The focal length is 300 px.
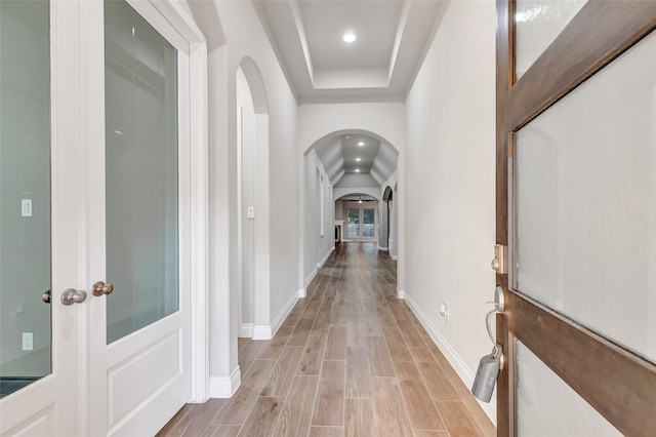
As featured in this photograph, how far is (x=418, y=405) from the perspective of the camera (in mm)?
1823

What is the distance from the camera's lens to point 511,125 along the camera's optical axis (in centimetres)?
88

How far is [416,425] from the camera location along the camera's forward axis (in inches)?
65.0

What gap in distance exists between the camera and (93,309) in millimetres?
1172

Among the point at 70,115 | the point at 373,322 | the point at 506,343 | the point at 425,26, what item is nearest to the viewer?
the point at 506,343

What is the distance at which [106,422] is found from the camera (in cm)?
123

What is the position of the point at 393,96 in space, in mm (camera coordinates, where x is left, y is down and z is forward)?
(-936, -1746, 4316)

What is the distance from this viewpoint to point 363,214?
18.8 metres

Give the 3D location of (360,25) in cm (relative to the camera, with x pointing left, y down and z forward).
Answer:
(-34, -205, 319)

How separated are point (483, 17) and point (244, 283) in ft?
9.19

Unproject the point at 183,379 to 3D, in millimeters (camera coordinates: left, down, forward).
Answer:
(845, 941, 1762)

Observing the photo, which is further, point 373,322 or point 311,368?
point 373,322

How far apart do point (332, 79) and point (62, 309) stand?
154 inches

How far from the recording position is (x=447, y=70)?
244 centimetres

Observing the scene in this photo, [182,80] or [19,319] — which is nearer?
[19,319]

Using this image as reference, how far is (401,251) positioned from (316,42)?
297 centimetres

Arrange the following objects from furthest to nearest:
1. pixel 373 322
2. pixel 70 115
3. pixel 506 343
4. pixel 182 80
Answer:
pixel 373 322, pixel 182 80, pixel 70 115, pixel 506 343

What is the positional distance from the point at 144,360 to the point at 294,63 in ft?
10.7

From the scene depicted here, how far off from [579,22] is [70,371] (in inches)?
69.5

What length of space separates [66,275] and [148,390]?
763 millimetres

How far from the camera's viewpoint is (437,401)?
73.4 inches

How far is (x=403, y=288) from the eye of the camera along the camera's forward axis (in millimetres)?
4379

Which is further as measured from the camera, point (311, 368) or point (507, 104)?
point (311, 368)
